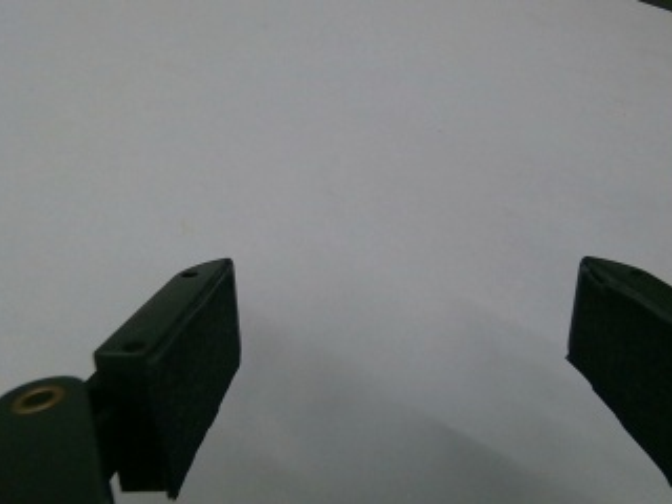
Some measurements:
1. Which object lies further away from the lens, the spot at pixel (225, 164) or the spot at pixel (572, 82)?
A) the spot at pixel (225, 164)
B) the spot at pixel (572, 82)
B
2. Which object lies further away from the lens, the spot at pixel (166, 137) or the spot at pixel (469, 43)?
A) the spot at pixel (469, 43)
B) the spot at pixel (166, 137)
A
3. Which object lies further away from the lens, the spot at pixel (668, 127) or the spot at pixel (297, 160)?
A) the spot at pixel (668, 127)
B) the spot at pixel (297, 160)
A
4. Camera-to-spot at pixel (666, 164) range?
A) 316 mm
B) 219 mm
B
